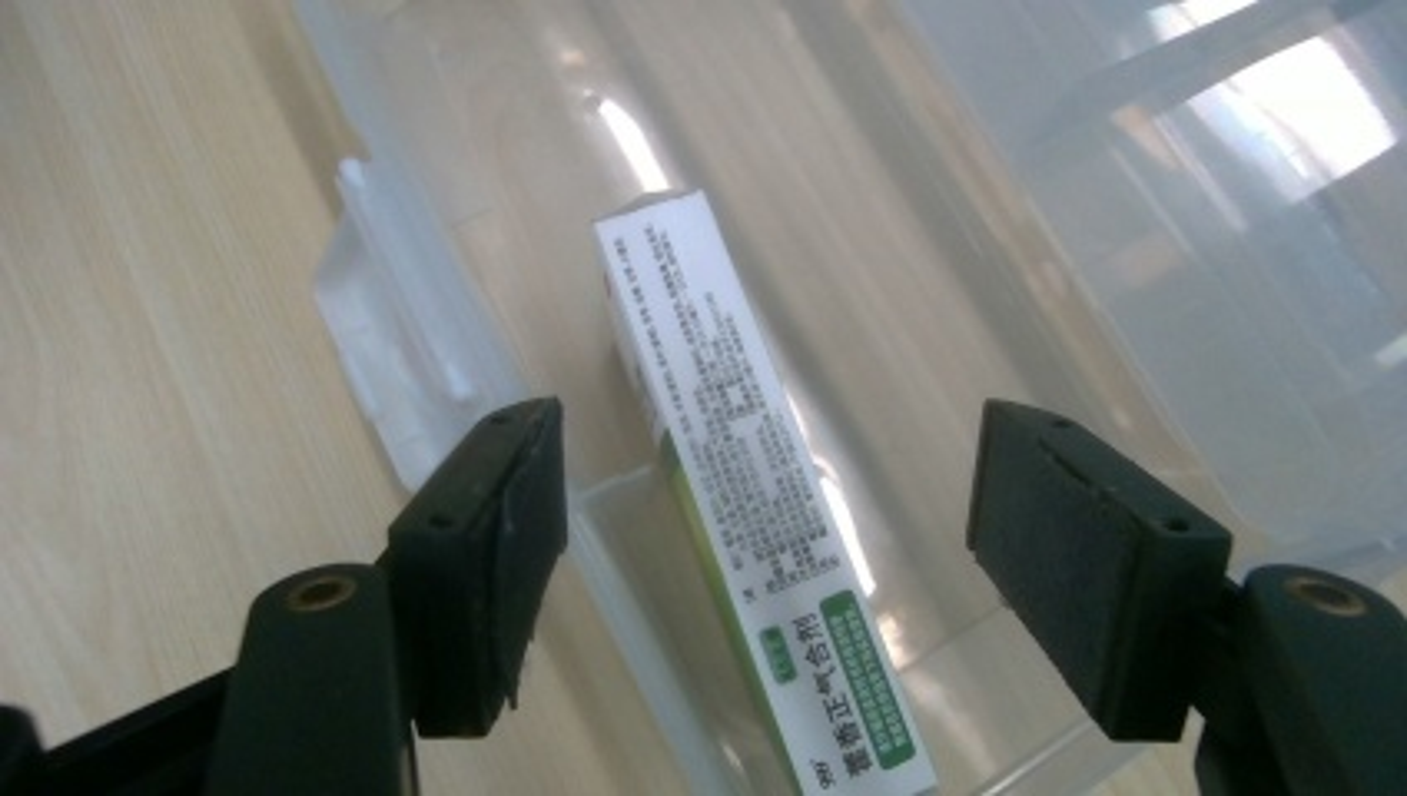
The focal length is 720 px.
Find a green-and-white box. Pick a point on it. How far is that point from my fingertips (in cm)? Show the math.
Where the fingertips would meet: pixel (759, 439), depth ~ 11.2 cm
Green-and-white box: pixel (748, 482), depth ~ 15.4 cm
Forward = object depth - fingertip depth = 15.4 - 11.2 = 4.2 cm
Right of the fingertips ~ 0.1 cm
Down from the fingertips ~ 1.2 cm
Straight-line distance = sqrt(forward**2 + right**2 + down**2) = sqrt(4.2**2 + 0.1**2 + 1.2**2) = 4.4 cm
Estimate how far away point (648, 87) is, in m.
0.28
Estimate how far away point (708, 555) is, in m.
0.16
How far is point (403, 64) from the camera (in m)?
0.27
